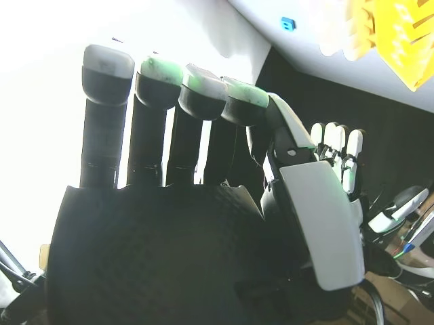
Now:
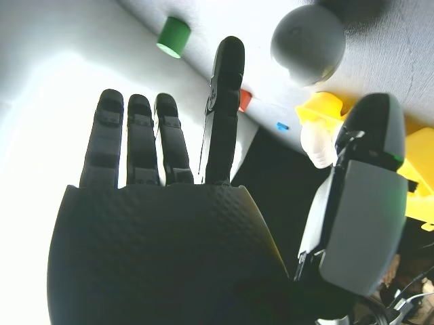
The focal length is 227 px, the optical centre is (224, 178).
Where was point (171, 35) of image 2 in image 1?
out of view
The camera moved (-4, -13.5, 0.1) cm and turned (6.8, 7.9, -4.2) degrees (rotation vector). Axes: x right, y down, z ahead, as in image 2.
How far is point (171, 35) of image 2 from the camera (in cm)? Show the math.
In image 1: out of view, so can't triangulate
Estimated depth ≈ 25.8 cm
